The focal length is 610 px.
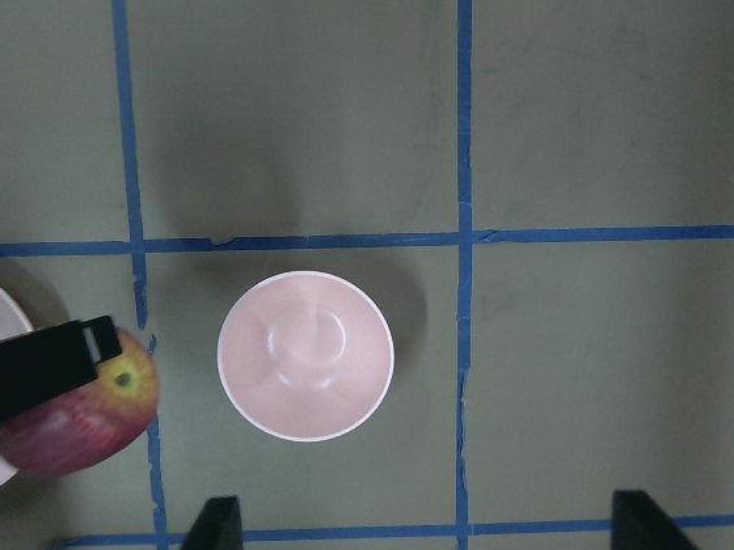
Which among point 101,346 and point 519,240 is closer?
point 101,346

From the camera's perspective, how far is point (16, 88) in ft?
1.43

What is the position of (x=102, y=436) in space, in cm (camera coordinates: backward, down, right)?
(-31.2, 8.3, -13.5)

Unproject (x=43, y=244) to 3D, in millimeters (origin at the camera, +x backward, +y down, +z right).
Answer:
(-451, -23, -237)

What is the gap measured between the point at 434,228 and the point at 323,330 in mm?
113

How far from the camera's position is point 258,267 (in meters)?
0.46

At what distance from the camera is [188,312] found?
46.0 cm

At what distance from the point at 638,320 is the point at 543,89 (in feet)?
0.61

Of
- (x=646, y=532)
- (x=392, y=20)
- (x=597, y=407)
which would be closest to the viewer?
(x=646, y=532)

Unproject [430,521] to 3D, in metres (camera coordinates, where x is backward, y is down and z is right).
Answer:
(-0.485, 0.199, 0.051)

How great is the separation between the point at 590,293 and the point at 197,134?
313 mm

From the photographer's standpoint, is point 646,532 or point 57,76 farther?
point 57,76

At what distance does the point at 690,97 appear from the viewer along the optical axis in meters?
0.44

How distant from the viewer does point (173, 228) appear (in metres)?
0.45

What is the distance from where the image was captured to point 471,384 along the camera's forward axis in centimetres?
46.8

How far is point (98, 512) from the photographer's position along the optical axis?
482 millimetres

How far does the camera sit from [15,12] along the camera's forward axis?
428 millimetres

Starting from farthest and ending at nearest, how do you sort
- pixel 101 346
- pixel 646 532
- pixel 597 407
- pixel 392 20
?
pixel 597 407 > pixel 392 20 > pixel 101 346 > pixel 646 532

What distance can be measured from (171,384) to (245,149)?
18.7 centimetres

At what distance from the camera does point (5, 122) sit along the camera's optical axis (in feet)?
1.44

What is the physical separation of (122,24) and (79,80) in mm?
50

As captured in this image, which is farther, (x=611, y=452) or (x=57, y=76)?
(x=611, y=452)
